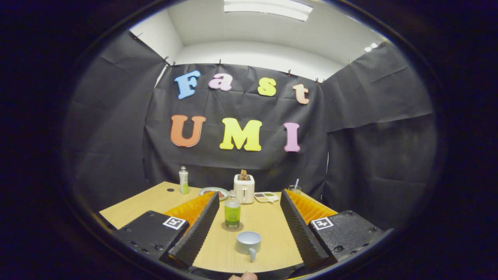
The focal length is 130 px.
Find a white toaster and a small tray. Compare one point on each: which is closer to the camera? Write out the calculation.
White toaster: pixel (242, 186), depth ≈ 67.0 cm
Small tray: pixel (265, 196), depth ≈ 77.4 cm
Compare the depths: 67.0 < 77.4
Answer: white toaster
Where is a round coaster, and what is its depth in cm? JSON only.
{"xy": [234, 230], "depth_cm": 37.1}
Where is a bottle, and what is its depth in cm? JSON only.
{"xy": [232, 203], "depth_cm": 41.2}
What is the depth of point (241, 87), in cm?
109.9
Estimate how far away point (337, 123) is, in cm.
101.2
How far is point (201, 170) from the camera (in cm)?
92.7
